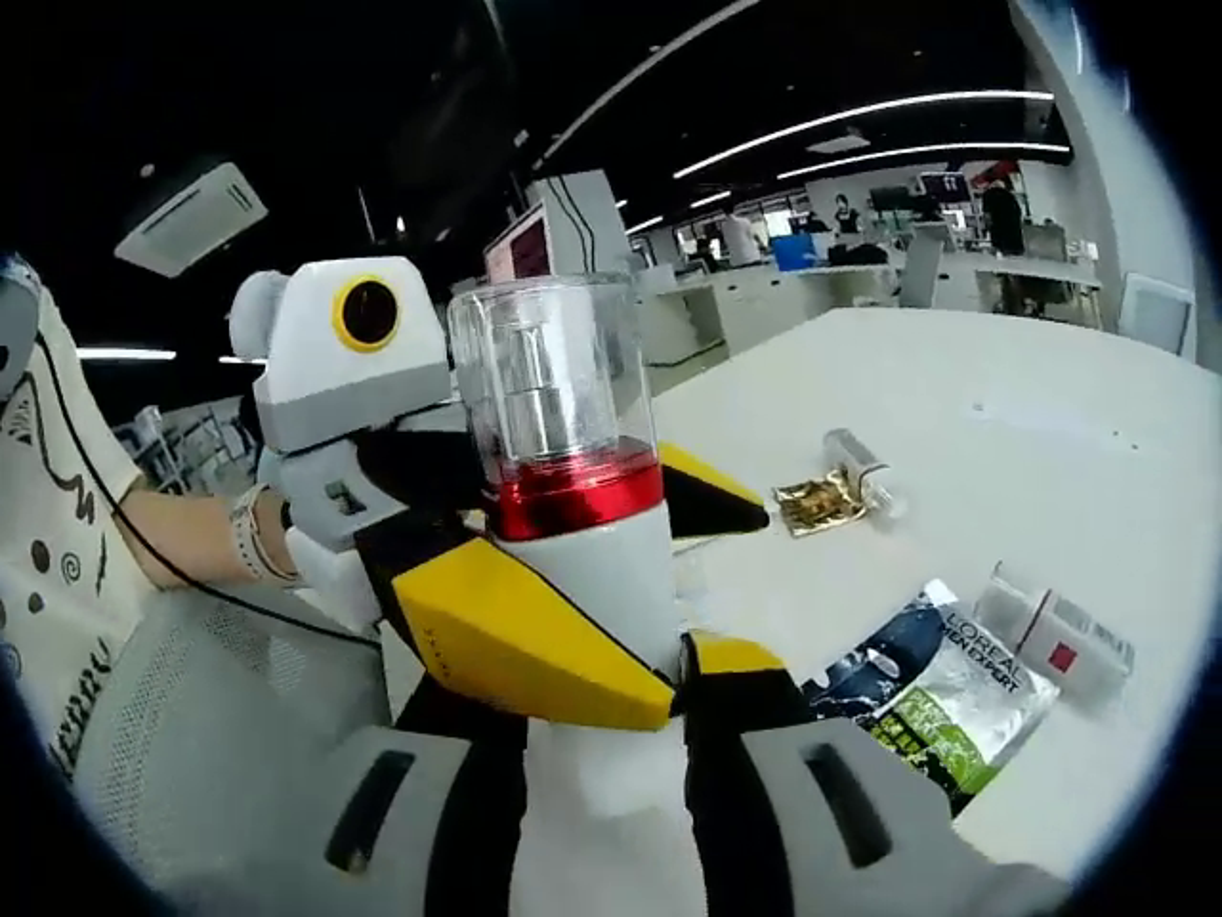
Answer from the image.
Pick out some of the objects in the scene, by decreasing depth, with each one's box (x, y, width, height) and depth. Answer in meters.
- computer monitor: [871, 185, 42, 27], 3.095 m
- blue box: [771, 233, 46, 38], 2.188 m
- computer monitor: [485, 204, 67, 79], 0.651 m
- gold foil packet: [773, 468, 94, 69], 0.289 m
- clear plastic bottle: [823, 428, 86, 94], 0.245 m

